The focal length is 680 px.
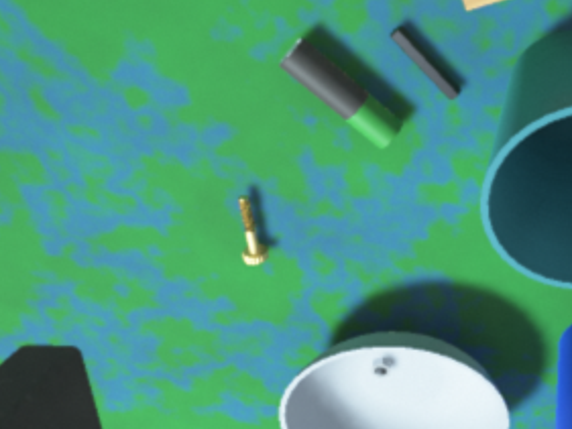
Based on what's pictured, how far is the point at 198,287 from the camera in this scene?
47.3 centimetres

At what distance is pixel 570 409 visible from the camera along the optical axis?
1.202 ft

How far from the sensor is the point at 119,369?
1.764 ft

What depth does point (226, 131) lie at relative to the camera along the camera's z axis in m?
0.397

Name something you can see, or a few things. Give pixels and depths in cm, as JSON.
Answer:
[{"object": "battery", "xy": [340, 92], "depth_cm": 34.6}, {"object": "bolt", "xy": [253, 247], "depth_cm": 42.9}, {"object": "bowl", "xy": [395, 413], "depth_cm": 50.6}]

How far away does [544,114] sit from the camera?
0.232 m

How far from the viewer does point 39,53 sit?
0.396m

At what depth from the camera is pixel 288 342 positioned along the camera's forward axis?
488mm
